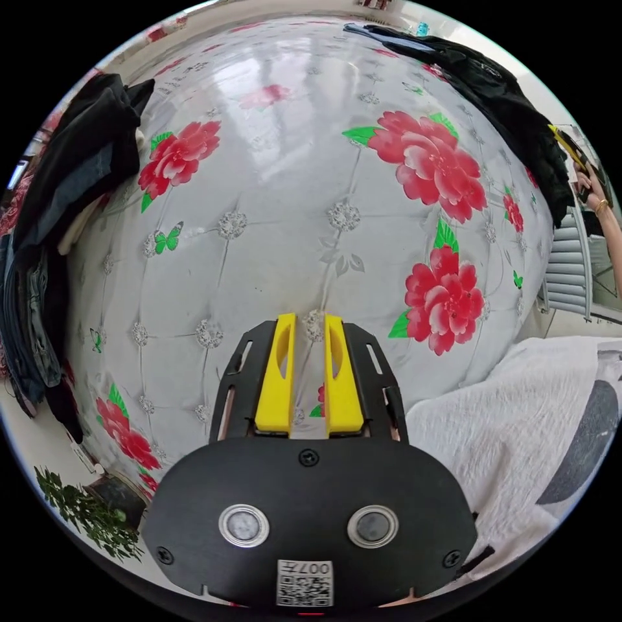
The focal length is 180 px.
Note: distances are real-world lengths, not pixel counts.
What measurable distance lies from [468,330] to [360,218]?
174mm

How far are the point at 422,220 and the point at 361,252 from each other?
82mm

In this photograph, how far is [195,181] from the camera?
143mm

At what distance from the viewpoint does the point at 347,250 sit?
0.510 feet

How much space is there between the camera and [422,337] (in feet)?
0.543

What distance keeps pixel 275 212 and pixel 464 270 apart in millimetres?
213

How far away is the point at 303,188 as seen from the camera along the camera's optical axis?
14.9 centimetres

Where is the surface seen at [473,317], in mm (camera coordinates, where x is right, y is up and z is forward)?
(190, -2, 166)

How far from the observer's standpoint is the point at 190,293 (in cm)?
15.5

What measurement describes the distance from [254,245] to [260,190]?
0.190ft

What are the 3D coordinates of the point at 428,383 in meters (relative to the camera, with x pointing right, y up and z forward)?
(0.126, -0.073, 0.167)

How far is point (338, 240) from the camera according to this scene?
6.06 inches

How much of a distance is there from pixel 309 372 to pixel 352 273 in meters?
0.098

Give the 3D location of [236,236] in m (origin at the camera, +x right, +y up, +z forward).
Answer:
(-0.071, 0.074, 0.151)

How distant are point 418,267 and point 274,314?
0.146 m

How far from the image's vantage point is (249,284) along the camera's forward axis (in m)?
0.156

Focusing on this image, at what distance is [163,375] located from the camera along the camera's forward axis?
160 mm

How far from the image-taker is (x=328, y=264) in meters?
0.156
